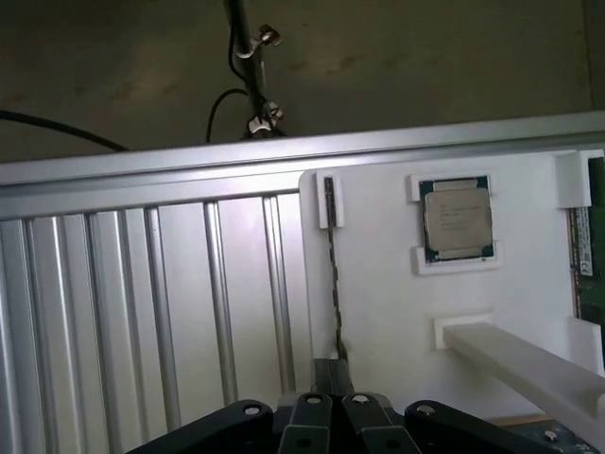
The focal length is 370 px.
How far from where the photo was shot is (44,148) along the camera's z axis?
1.077 meters

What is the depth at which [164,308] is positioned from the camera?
0.248 m

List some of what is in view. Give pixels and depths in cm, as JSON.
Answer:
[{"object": "ram", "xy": [335, 272], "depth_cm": 23.0}, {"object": "white bar", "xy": [530, 364], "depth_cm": 16.6}, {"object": "silver CPU chip", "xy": [457, 218], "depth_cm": 23.5}, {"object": "white holder plate", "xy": [377, 311], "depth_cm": 24.6}, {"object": "white label", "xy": [587, 257], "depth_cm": 23.7}]

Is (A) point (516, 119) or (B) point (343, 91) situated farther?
(B) point (343, 91)

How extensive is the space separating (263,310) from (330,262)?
5.6 centimetres

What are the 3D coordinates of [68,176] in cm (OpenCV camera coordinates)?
(-15.4, -3.6, 24.4)

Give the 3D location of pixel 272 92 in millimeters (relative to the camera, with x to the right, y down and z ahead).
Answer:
(-88, -420, 1120)

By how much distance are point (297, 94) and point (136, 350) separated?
3.315ft

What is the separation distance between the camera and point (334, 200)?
0.222m

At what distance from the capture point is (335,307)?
0.801 ft

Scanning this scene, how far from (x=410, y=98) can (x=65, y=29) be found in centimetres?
105.7

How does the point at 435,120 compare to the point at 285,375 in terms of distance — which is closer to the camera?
the point at 285,375

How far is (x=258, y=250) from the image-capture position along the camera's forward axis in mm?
251

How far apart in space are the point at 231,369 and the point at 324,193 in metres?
0.134

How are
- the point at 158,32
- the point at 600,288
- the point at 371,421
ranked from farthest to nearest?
the point at 158,32
the point at 600,288
the point at 371,421

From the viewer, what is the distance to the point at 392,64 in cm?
113.9

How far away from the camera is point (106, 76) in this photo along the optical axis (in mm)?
1097

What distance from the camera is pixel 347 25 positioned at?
1137mm
